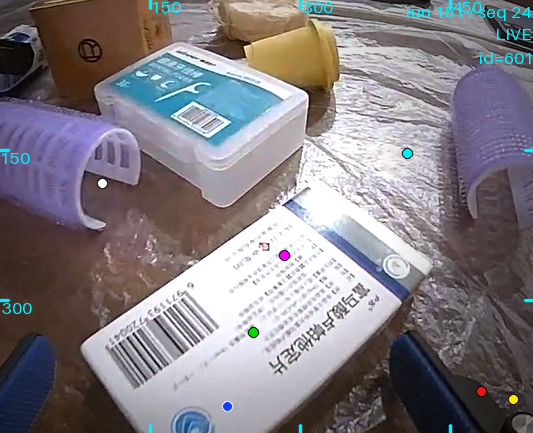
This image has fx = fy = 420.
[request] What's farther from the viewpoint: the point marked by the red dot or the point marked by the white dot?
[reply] point marked by the white dot
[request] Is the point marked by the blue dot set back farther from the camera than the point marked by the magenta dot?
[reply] No
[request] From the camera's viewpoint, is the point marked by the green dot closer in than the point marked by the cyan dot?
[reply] Yes
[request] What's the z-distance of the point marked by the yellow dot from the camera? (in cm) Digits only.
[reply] 11.1
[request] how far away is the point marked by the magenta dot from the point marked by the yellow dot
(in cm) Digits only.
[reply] 9.0
